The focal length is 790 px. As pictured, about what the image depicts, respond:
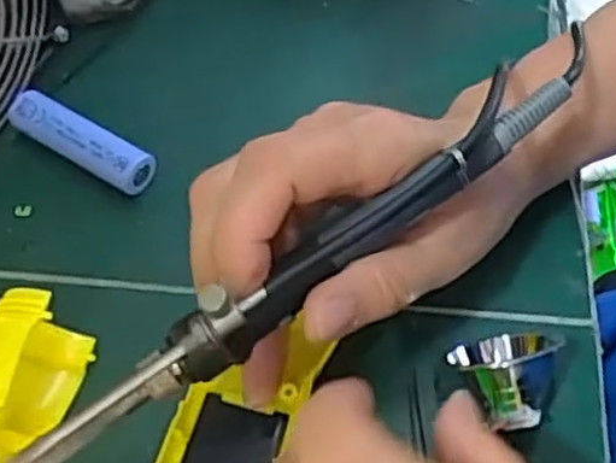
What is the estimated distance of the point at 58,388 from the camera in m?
0.296

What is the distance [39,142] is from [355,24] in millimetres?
158

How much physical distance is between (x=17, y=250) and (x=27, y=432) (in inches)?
3.08

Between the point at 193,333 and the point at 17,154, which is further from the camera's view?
the point at 17,154

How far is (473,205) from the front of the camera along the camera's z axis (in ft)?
0.859

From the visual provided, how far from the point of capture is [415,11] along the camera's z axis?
38.7cm

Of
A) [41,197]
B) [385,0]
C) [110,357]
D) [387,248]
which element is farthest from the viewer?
[385,0]

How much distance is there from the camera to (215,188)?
9.47 inches

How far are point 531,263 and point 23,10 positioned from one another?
0.235m

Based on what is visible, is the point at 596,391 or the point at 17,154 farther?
the point at 17,154

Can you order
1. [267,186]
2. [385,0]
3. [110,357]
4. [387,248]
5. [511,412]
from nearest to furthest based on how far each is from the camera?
[267,186]
[387,248]
[511,412]
[110,357]
[385,0]

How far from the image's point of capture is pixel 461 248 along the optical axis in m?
0.261

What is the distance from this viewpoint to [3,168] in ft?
1.134

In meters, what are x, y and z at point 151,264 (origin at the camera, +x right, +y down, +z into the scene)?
(-0.062, 0.012, 0.326)

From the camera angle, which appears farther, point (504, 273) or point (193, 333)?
point (504, 273)

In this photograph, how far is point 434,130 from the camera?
25.5 centimetres

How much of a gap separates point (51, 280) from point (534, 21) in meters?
0.254

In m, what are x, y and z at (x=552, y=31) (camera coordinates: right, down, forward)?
(0.122, -0.099, 0.380)

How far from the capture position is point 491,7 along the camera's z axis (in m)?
0.385

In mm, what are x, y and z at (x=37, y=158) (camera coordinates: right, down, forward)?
(-114, -32, 346)

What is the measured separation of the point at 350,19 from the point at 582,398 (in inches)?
8.23

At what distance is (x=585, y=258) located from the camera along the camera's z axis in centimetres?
31.7

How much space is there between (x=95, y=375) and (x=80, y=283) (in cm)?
3.8
